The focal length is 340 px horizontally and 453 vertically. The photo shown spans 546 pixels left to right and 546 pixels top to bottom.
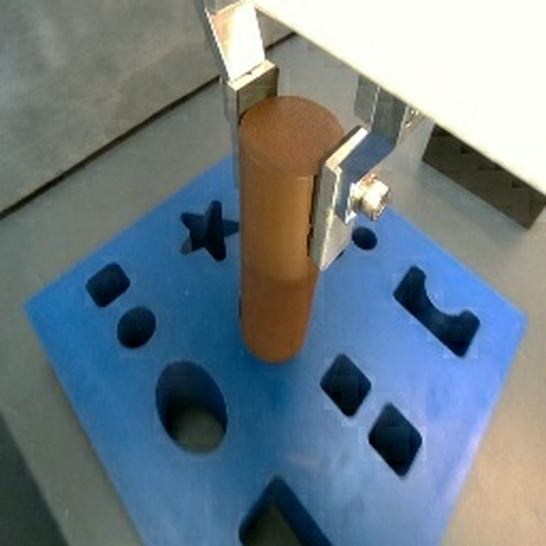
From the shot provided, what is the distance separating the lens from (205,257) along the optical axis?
226mm

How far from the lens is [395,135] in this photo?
9.8cm

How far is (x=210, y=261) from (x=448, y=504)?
168 mm

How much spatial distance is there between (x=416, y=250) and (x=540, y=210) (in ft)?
0.59

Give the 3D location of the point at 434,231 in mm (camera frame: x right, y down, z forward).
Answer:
(164, -32, 324)

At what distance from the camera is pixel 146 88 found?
1.234 ft

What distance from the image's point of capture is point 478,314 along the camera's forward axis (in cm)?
21.6

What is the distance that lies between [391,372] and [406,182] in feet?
0.71

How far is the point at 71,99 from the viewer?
1.082 ft

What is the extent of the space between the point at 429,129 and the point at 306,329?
0.32 m

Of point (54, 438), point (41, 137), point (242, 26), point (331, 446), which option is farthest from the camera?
point (41, 137)

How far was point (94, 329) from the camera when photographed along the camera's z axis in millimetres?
196

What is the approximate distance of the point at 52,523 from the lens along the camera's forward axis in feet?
0.62

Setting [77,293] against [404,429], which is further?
[77,293]

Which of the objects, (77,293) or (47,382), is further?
(47,382)

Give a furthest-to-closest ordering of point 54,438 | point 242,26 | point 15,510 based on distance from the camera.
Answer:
point 54,438
point 15,510
point 242,26

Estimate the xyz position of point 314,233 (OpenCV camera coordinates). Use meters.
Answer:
(0.019, -0.012, 0.131)

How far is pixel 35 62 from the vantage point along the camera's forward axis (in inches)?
12.24

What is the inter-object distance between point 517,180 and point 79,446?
41.0 centimetres

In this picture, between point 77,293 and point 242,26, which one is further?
point 77,293

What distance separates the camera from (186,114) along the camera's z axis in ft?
1.30

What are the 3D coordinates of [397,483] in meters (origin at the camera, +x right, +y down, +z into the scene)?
(0.065, 0.077, 0.164)

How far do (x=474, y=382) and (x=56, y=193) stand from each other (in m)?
0.36
